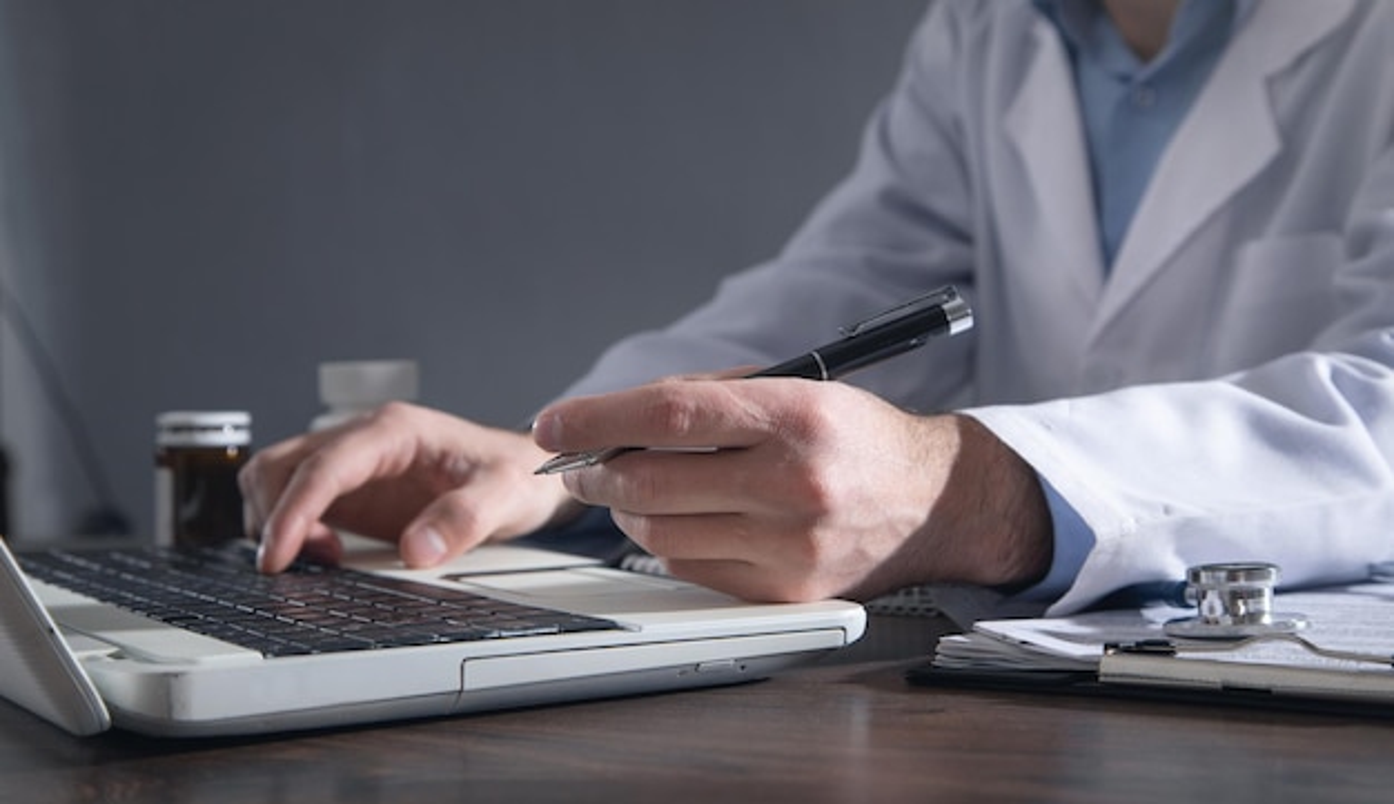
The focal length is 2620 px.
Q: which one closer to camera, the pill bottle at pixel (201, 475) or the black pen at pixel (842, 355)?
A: The black pen.
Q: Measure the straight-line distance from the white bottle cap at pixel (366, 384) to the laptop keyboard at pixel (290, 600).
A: 43.2 centimeters.
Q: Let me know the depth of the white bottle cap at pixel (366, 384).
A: 126.2 centimeters.
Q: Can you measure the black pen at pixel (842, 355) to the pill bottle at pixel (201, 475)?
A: 38.1 centimeters.
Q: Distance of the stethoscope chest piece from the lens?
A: 79.8 centimeters.
